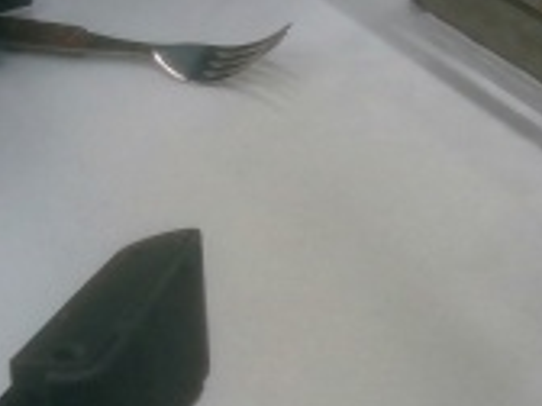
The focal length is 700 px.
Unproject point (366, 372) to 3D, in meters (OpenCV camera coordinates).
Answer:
(0.029, 0.051, 0.206)

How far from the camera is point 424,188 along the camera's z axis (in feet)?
0.801

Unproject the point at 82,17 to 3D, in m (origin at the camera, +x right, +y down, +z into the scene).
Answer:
(-0.089, -0.089, 0.355)

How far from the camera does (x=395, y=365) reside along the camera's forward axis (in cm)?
20.5

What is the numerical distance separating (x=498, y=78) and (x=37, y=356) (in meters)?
0.237

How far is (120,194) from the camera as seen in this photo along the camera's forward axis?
0.274 metres

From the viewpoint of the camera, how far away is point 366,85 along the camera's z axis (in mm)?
284

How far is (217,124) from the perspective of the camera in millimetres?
288

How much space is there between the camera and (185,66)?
314 mm

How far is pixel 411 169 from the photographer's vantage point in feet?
0.823

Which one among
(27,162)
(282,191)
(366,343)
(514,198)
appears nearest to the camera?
(366,343)

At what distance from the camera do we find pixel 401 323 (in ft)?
0.699

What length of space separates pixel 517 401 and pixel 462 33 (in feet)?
0.526

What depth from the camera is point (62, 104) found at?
1.035ft

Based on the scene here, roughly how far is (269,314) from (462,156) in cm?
9.1

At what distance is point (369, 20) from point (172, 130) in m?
0.099

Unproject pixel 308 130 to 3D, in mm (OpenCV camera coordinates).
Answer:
(15, -28, 274)

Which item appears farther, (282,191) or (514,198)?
(282,191)

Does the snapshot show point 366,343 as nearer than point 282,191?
Yes

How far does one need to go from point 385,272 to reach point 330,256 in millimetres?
20

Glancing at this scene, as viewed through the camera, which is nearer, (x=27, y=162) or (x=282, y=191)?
(x=282, y=191)

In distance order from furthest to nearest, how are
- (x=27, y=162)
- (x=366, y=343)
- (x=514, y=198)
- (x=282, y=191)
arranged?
1. (x=27, y=162)
2. (x=282, y=191)
3. (x=514, y=198)
4. (x=366, y=343)
